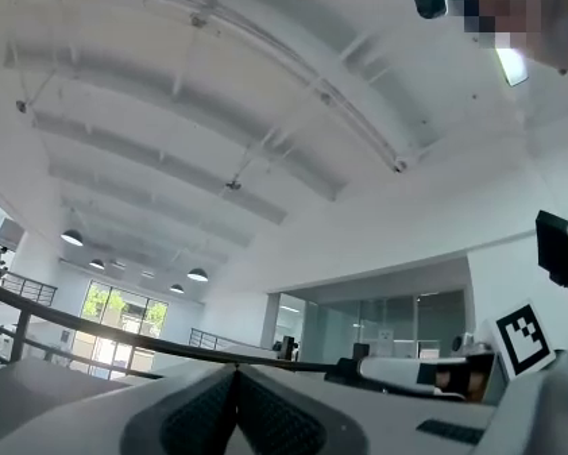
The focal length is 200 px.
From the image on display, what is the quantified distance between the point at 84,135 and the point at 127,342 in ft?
12.904

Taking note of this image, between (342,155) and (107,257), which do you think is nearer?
(342,155)

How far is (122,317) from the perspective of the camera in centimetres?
458.5

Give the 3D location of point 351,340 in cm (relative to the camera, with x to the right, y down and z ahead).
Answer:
(161.8, 245.1, 415.1)

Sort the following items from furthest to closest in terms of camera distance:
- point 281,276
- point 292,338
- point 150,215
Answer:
1. point 150,215
2. point 281,276
3. point 292,338

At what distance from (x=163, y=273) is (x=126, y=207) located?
8.908ft

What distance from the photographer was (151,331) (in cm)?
503.5

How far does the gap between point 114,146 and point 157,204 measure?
1.751m

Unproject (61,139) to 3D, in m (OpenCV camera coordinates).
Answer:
(-4.075, -2.000, 2.403)

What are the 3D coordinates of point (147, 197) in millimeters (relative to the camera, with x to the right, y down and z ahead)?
(-3158, -826, 4143)

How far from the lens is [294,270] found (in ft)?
11.846

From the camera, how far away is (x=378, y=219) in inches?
105.58

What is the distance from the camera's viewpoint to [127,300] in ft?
16.011

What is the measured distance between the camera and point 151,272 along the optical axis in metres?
5.686

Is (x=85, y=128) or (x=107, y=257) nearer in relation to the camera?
(x=85, y=128)

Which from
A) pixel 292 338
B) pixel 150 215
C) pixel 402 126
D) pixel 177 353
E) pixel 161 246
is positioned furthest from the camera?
pixel 161 246

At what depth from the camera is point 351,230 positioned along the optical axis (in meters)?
2.971

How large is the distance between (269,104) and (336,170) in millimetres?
1388

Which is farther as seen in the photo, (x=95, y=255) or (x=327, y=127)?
(x=95, y=255)

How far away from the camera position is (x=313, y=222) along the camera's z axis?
3.724 metres

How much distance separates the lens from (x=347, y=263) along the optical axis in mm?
2777

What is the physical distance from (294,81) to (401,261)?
2.144 meters

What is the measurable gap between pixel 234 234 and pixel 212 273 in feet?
7.653
